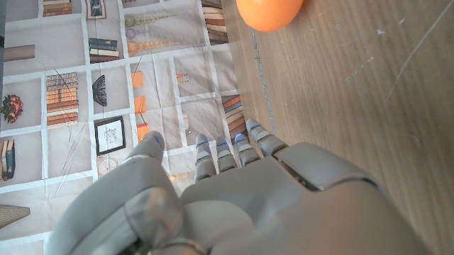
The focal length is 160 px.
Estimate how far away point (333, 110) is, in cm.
16.6
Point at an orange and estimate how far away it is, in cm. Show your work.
Pixel: (267, 14)
Opposite edges: (241, 15), (295, 15)
Apparent size = 295 - 241 = 54 px
Physical size: about 5.8 cm
Distance from the camera = focal length * physical size / apparent size = 160 * 5.8 / 54 = 17.2 cm
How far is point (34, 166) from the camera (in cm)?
51.6
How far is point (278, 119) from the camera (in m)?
0.299
